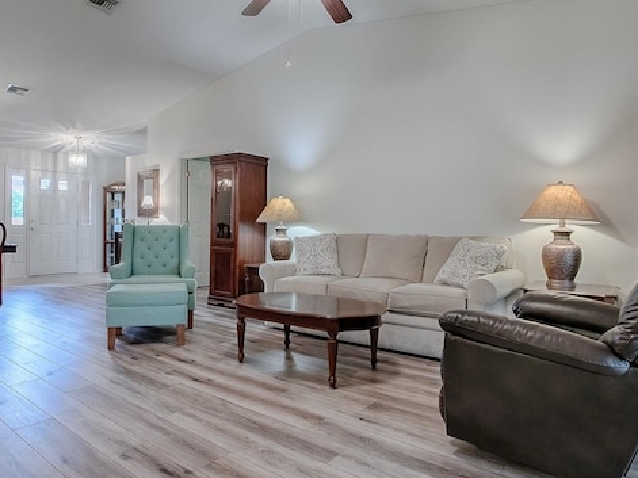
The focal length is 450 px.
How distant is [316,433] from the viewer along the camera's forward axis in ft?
7.49

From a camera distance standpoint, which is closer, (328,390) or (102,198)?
(328,390)

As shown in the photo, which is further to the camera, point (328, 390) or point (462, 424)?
point (328, 390)

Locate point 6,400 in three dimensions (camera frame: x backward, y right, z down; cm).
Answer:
(-258, -183, 94)

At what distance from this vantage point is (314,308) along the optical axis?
319 cm

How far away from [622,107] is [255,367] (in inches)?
139

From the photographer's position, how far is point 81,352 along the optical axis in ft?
11.6

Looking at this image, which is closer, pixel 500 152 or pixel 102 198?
pixel 500 152

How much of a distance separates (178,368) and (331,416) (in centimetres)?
130

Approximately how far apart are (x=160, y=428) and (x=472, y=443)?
1511 mm

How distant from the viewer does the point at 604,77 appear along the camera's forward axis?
3700 millimetres

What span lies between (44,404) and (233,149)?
13.5ft

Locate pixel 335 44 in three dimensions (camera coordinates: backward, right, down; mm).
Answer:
(-5021, 178, -2218)

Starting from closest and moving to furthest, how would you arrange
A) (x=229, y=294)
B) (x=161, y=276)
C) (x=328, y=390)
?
(x=328, y=390), (x=161, y=276), (x=229, y=294)

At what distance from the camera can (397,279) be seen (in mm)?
4283

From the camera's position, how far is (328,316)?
2.91 metres

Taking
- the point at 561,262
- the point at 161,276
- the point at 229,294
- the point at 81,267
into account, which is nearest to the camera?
the point at 561,262

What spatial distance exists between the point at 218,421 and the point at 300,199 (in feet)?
11.2

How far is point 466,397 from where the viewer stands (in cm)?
203

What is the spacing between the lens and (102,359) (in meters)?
3.38

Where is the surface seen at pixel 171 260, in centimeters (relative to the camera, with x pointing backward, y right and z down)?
(-467, -156, 22)

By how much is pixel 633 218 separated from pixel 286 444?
3.24 metres

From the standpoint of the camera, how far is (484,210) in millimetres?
4268
